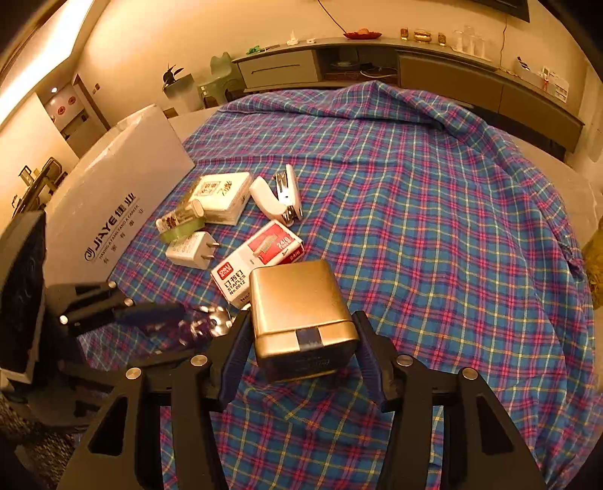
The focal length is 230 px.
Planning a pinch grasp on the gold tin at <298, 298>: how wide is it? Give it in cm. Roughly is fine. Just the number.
4

